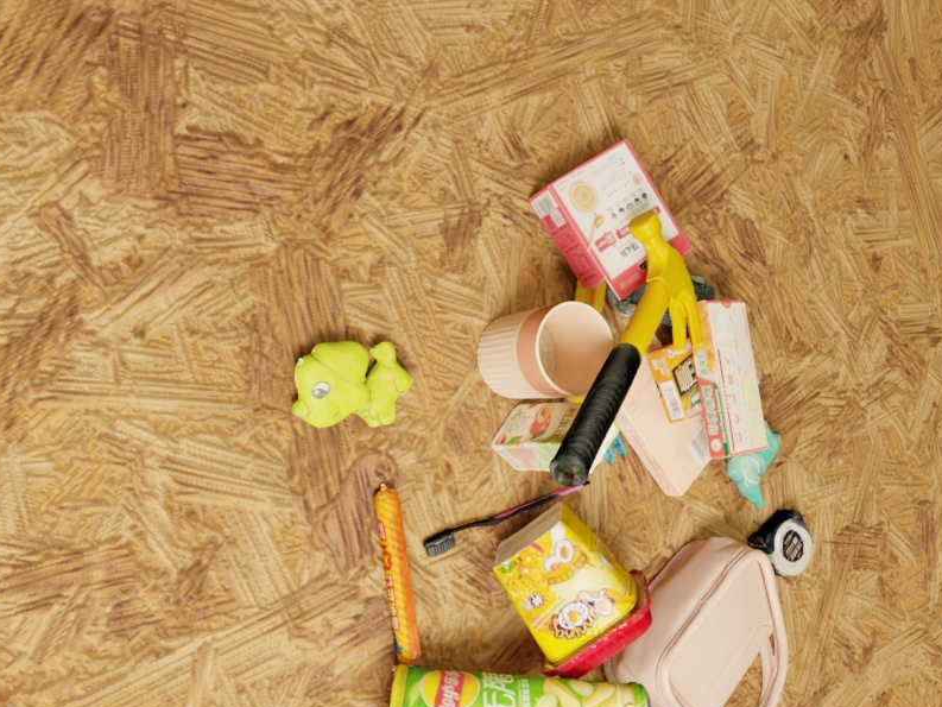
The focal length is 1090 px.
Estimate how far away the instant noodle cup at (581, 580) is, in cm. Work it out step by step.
Opposite edges: (527, 524), (616, 653)
Real span ≈ 14.2 cm
Apparent span = √((616 − 527)² + (653 − 524)²) = 157 px
Depth = focal length × real span / apparent span = 1090 × 14.2 / 157 = 98.6 cm
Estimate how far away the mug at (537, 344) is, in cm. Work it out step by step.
Opposite edges: (477, 347), (614, 346)
Real span ≈ 12.4 cm
Apparent span = √((614 − 477)² + (347 − 346)²) = 137 px
Depth = focal length × real span / apparent span = 1090 × 12.4 / 137 = 98.7 cm
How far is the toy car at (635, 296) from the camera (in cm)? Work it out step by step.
Opposite edges: (616, 310), (715, 292)
Real span ≈ 10.3 cm
Apparent span = √((715 − 616)² + (310 − 292)²) = 101 px
Depth = focal length × real span / apparent span = 1090 × 10.3 / 101 = 111.2 cm
